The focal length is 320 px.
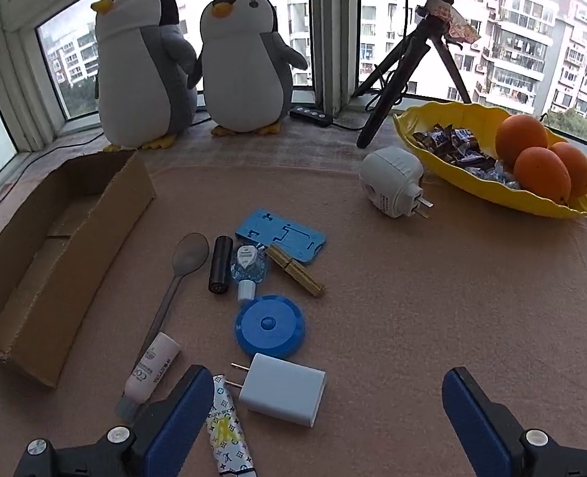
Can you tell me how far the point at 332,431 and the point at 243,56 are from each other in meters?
0.412

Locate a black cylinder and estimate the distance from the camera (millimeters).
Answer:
(218, 264), 262 millimeters

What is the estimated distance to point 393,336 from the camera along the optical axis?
215 mm

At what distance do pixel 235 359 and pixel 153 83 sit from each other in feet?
1.327

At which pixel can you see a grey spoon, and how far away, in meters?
[183, 268], 0.273 meters

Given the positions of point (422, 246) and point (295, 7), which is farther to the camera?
point (295, 7)

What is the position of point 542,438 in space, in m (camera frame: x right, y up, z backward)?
(0.063, -0.049, -0.051)

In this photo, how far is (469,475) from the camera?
13.8 cm

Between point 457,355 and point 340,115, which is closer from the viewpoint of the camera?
point 457,355

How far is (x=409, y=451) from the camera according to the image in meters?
0.157

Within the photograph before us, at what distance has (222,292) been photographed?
25.6 centimetres

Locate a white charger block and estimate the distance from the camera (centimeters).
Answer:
(282, 390), 17.6 centimeters

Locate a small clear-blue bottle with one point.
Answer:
(250, 270)

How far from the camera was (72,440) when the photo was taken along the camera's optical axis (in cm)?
17.3

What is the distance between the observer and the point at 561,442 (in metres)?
0.133

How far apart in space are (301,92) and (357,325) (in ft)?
1.346

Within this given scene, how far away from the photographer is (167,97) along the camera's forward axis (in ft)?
1.382

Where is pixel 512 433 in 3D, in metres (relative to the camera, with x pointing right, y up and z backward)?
(0.055, -0.049, -0.057)

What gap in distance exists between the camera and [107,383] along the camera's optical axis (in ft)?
0.682

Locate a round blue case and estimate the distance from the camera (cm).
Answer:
[270, 326], 21.8 cm

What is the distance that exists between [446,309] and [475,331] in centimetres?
2.9

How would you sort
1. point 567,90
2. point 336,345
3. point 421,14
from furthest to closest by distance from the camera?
point 567,90 > point 421,14 > point 336,345

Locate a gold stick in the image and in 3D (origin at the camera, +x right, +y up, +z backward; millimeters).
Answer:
(296,271), at (2, -25, -248)
